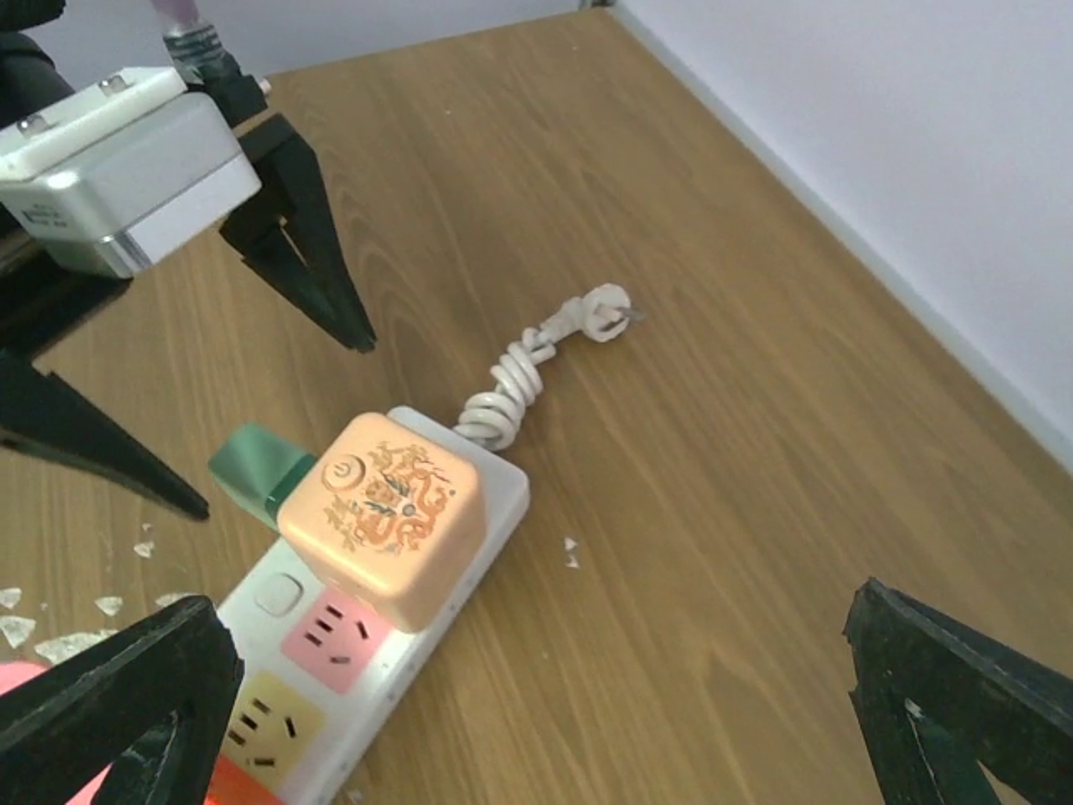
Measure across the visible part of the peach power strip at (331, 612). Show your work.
True size: about 8.1 cm
Opposite edges: (257, 563), (417, 670)
Size in the image = sqrt((417 - 257)^2 + (670 - 563)^2) = 192 px
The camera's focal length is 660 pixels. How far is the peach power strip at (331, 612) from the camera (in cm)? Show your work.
Distance from the camera = focal length * true size / size in the image = 660 * 8.1 / 192 = 27.8 cm
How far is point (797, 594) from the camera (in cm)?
30.4
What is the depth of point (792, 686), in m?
0.28
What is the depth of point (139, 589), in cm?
29.8
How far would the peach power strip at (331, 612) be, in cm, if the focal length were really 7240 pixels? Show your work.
Distance from the camera = focal length * true size / size in the image = 7240 * 8.1 / 192 = 305.4 cm
